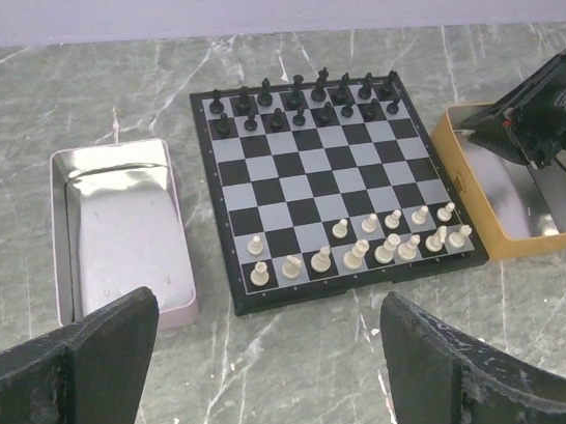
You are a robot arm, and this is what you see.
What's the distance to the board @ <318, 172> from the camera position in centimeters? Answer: 51.3
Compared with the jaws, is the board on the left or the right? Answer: right
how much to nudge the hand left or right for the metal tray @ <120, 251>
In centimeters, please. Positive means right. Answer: -16.4
